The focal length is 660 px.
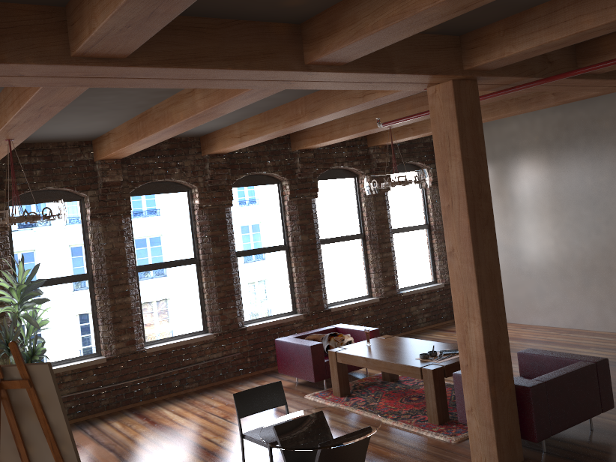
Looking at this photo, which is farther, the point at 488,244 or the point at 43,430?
the point at 488,244

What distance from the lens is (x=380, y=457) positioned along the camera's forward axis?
19.1 ft

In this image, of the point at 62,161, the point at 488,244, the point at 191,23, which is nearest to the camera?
the point at 191,23

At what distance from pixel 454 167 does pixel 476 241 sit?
609 mm

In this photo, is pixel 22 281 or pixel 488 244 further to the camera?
pixel 22 281

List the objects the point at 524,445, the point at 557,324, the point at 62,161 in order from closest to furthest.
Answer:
the point at 524,445 < the point at 62,161 < the point at 557,324

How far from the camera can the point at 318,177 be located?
1041cm

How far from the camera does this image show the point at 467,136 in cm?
522

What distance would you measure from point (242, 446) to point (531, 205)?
7.14m

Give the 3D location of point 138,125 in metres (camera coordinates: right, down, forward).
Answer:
(-1.77, -1.10, 6.89)

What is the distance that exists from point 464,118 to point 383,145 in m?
5.47

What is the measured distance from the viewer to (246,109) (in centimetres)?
732

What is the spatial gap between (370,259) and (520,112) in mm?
3623

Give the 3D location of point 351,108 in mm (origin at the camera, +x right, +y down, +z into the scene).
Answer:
(414, -1178, 6327)

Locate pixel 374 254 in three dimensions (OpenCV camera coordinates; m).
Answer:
(1.08, 0.38, 10.81)

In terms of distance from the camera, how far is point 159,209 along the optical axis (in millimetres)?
9017

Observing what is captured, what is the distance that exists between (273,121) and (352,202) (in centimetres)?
361

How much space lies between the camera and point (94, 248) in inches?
330

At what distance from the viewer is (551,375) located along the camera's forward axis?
219 inches

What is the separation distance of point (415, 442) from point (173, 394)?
3.85m

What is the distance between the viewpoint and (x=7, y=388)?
3.53 metres

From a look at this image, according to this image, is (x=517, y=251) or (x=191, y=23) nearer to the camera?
(x=191, y=23)

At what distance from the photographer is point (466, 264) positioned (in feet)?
17.3
